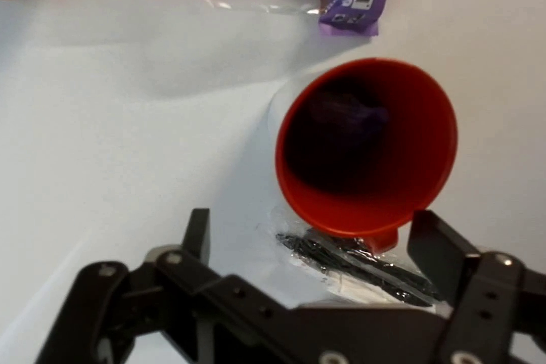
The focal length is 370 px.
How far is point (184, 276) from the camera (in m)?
0.106
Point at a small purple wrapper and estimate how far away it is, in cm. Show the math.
Pixel: (349, 18)
Endpoints: (319, 18), (378, 18)
Span in the image = 378 − 319 = 59 px
True span ≈ 4.0 cm
Depth = focal length × true span ÷ span in the image = 370 × 4.0 ÷ 59 = 25.1 cm
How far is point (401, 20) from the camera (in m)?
0.258
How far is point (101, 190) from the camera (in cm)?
28.5
